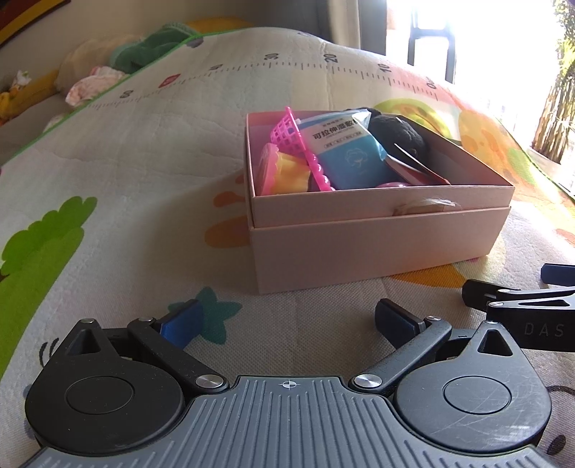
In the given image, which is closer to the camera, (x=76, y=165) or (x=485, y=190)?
(x=485, y=190)

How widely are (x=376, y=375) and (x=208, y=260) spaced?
0.500 feet

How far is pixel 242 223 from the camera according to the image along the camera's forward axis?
226 millimetres

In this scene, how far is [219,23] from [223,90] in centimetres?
69.6

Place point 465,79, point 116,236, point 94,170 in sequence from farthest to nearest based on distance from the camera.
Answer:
point 465,79, point 94,170, point 116,236

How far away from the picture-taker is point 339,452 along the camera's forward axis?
0.04 meters

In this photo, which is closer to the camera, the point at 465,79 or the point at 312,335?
the point at 312,335

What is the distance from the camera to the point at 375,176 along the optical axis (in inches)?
8.28

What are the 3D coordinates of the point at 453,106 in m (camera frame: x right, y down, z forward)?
(0.305, -0.245, 0.385)

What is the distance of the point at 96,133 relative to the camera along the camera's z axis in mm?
336

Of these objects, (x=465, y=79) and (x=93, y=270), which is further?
(x=465, y=79)

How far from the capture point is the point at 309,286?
0.550 ft

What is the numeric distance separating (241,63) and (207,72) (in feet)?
0.20

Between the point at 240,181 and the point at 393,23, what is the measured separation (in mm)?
3576

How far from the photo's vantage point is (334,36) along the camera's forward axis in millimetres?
570

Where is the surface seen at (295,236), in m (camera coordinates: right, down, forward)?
(0.004, -0.001, 0.141)

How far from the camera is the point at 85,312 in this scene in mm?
146

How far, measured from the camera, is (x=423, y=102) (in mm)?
373

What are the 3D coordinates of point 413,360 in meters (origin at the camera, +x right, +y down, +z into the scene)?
(0.037, 0.036, 0.068)

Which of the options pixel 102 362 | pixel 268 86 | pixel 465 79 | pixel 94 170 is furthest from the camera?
pixel 465 79

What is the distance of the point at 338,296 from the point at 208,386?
0.12 meters

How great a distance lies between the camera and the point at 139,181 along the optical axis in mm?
288

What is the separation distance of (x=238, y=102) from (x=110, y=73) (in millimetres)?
609
